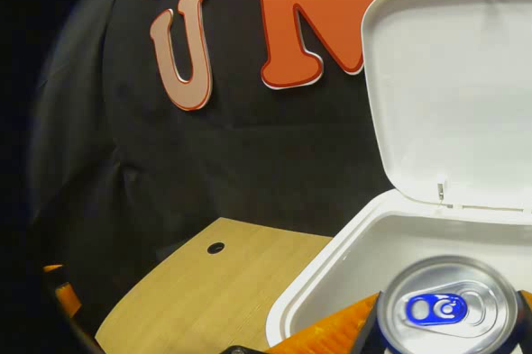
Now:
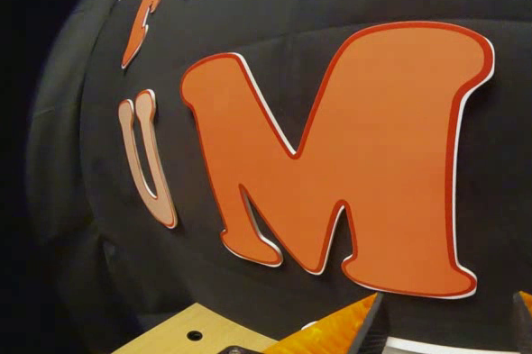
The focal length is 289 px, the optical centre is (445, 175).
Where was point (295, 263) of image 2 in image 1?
[337, 68]
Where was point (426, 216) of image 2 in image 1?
out of view
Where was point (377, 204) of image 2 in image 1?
out of view
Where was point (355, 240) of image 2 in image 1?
hidden
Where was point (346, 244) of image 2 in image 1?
hidden
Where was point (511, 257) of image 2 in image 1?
out of view
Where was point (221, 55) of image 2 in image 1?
out of view
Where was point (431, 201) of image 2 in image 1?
out of view
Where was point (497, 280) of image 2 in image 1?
hidden
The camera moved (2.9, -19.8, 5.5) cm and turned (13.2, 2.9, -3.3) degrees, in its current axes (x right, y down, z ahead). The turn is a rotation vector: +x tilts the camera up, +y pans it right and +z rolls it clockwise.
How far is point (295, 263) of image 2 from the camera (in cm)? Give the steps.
Same point in image 1: (337, 68)
Lens distortion: too large to triangulate
Depth ≈ 29.6 cm
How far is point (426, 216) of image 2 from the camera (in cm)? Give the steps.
Same point in image 1: out of view, so can't triangulate
Depth ≈ 24.2 cm
